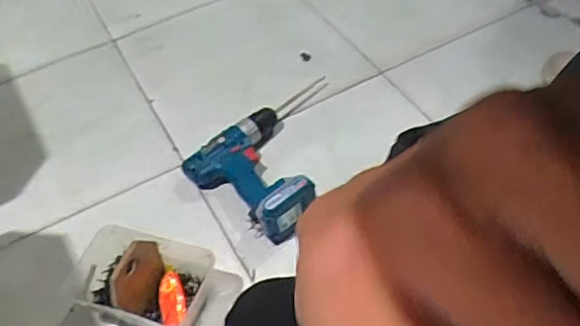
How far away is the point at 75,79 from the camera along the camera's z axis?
1102 millimetres

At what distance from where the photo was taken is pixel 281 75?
1.12 meters

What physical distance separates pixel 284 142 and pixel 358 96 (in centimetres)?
17.6

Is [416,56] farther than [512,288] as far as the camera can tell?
Yes

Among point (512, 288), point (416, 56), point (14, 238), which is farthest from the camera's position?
point (416, 56)

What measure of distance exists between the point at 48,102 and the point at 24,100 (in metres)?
0.08

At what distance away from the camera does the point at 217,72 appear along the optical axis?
111.4 centimetres

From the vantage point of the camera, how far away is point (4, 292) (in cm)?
76.5

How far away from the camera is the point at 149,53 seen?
1196 millimetres

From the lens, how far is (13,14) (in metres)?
1.21

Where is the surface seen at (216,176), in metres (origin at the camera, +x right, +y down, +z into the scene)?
(-0.118, 0.021, 0.890)

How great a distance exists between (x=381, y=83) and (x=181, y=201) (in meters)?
0.43

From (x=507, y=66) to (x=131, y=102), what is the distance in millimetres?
740

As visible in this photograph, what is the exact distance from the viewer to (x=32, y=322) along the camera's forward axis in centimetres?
74.8

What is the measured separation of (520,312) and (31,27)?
122.3cm

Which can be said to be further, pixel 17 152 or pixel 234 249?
pixel 17 152

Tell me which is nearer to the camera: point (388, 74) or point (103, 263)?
point (103, 263)

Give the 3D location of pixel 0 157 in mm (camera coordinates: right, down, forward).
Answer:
(-530, -10, 1020)

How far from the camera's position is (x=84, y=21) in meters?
1.20

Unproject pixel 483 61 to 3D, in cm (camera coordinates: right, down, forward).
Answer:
(37.8, -19.8, 108.7)

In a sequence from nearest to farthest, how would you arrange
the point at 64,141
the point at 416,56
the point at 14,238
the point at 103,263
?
the point at 103,263 → the point at 14,238 → the point at 64,141 → the point at 416,56

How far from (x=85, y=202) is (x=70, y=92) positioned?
0.27m

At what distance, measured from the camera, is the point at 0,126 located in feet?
3.40
